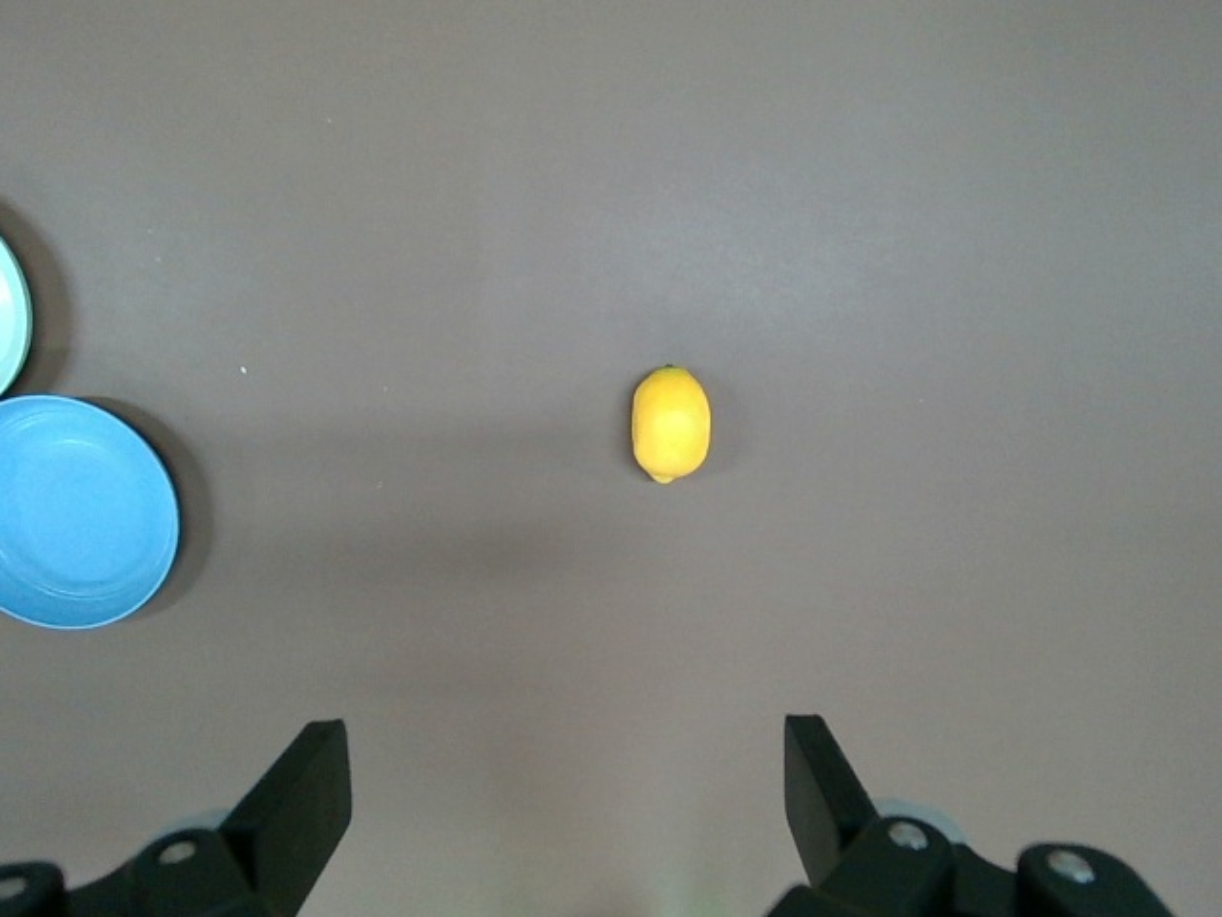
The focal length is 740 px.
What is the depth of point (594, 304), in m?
0.59
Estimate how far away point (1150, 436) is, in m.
0.61
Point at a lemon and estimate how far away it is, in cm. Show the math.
Pixel: (673, 419)
Endpoints: (671, 365), (671, 480)
Apparent size = 480 - 365 = 115 px
True size ≈ 8.8 cm
Distance from the camera = focal length × true size / apparent size = 740 × 8.8 / 115 = 56.6 cm
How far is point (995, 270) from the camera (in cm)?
58.4
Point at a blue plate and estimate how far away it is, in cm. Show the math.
Pixel: (86, 491)
Endpoints: (89, 405), (89, 627)
Apparent size = 627 - 405 = 222 px
True size ≈ 18.7 cm
Distance from the camera = focal length × true size / apparent size = 740 × 18.7 / 222 = 62.3 cm
